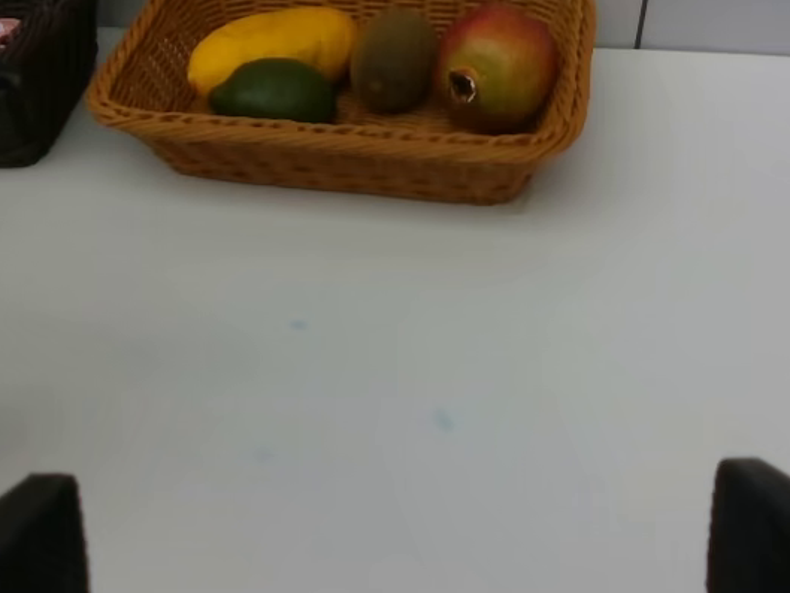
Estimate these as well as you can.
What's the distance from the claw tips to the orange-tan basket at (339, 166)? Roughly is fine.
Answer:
Estimated at 17 in.
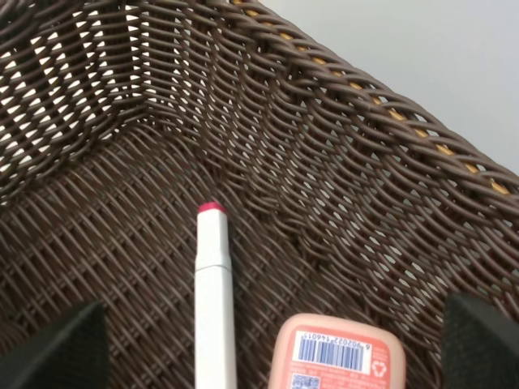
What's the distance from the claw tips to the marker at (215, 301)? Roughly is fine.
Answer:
Estimated at 4 in.
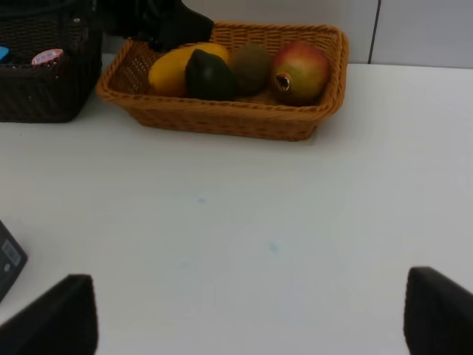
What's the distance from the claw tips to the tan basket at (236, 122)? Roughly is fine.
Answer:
Estimated at 17 in.
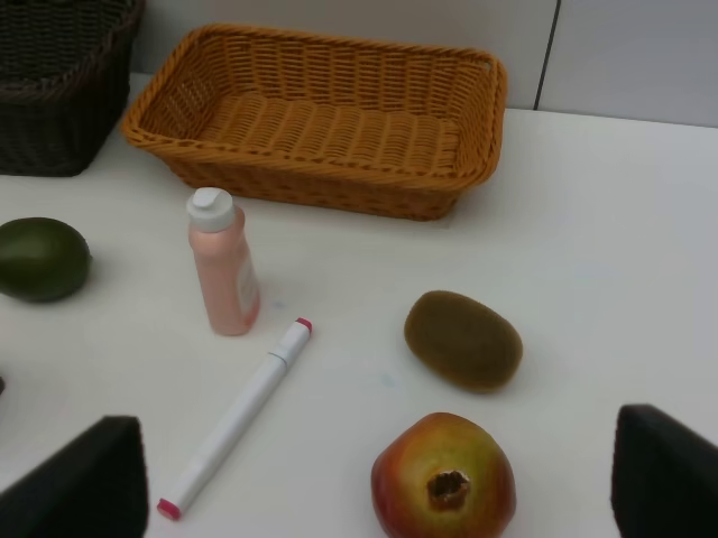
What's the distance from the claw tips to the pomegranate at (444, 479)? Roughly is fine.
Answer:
Estimated at 9 in.
